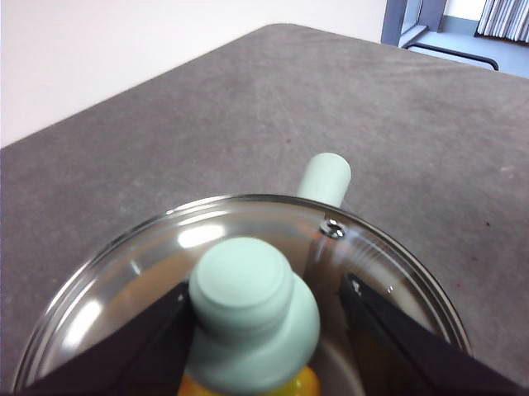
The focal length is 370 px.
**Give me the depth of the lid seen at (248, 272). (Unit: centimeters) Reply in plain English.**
About 11 cm.

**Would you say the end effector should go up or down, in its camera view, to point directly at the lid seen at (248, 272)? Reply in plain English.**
Up.

